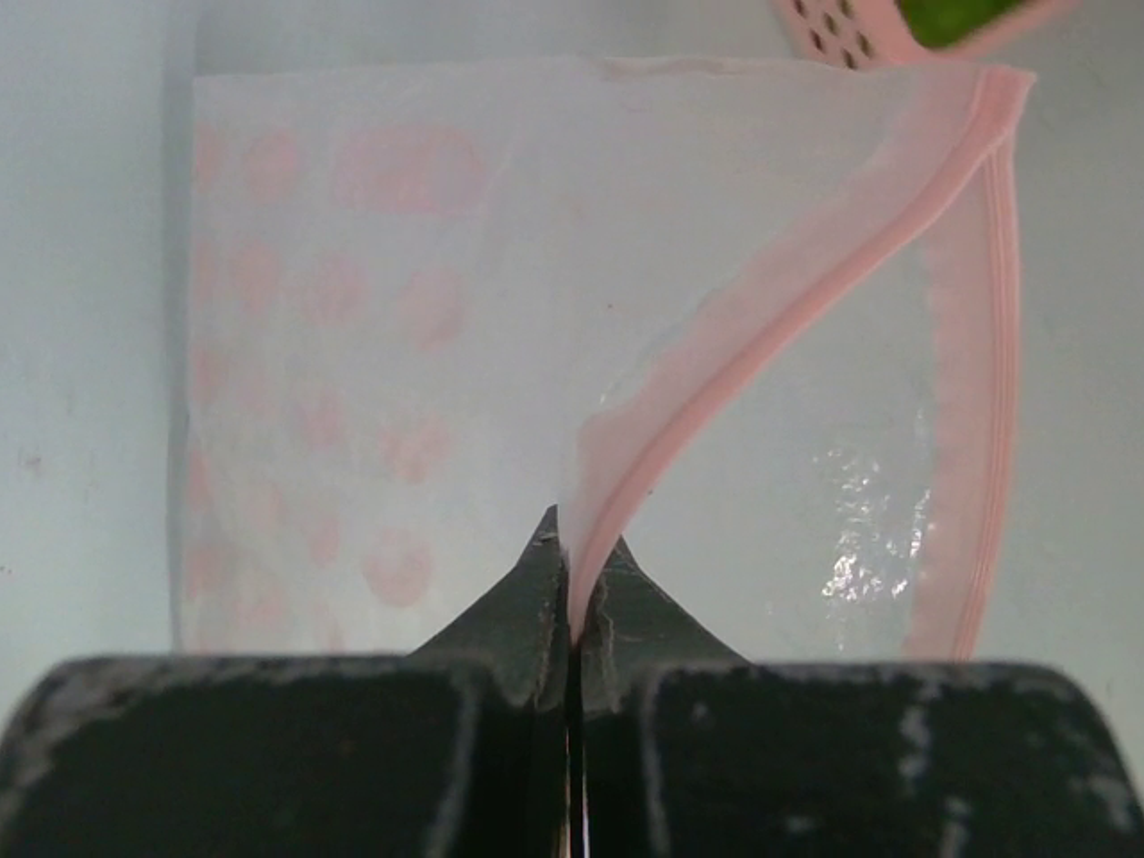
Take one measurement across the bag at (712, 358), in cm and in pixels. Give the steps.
Real span: about 34.3 cm
Edges: (190, 353), (1016, 361)
Apparent span = sqrt((1016 - 190)^2 + (361 - 353)^2) = 826 px
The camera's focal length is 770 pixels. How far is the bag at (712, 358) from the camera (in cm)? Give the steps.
Distance from the camera = focal length * real span / apparent span = 770 * 34.3 / 826 = 32.0 cm
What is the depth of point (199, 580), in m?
0.314
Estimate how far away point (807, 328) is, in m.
0.320
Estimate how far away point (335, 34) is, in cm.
30.2
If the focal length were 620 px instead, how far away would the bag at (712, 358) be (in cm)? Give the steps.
Distance from the camera = focal length * real span / apparent span = 620 * 34.3 / 826 = 25.7 cm
